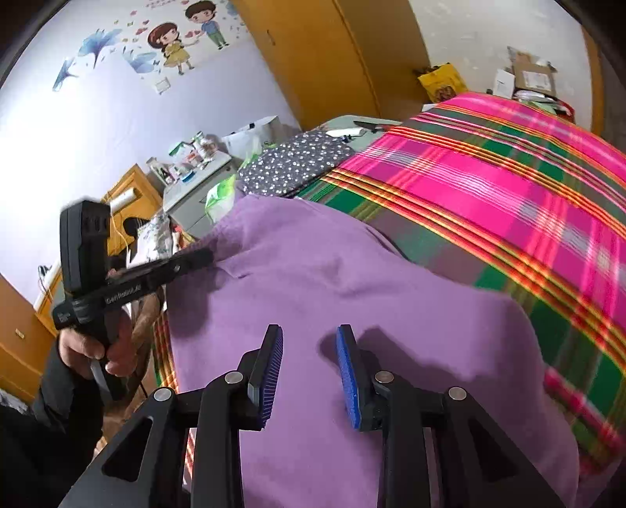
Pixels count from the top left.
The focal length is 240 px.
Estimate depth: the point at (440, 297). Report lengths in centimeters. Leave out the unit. 12.2
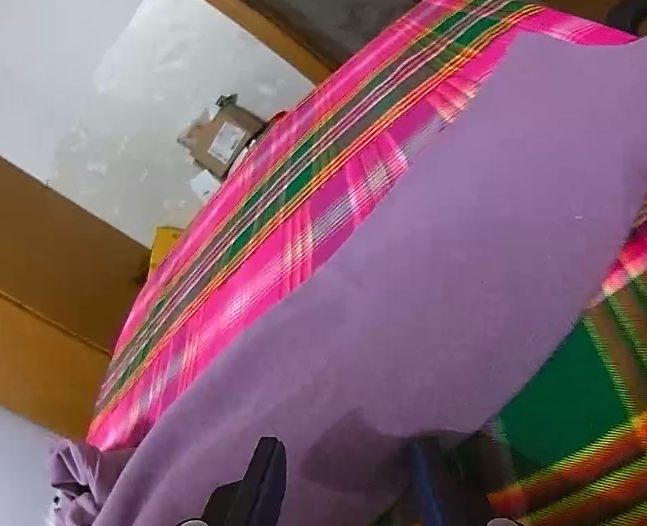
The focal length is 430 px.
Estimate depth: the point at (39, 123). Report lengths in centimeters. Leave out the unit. 131.3
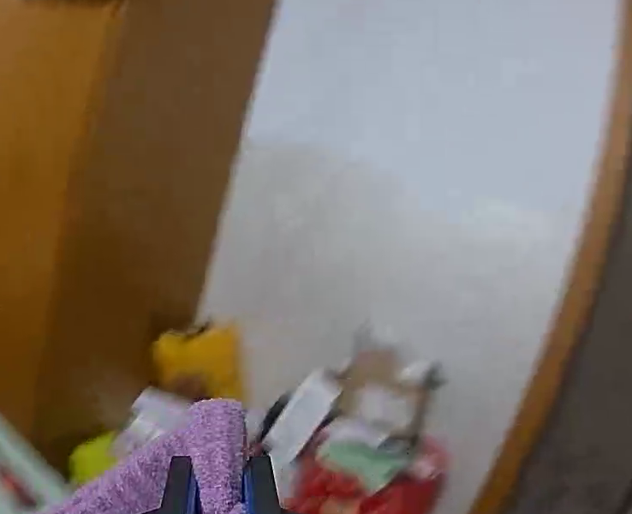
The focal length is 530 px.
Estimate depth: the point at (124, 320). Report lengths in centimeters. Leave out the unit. 127.5
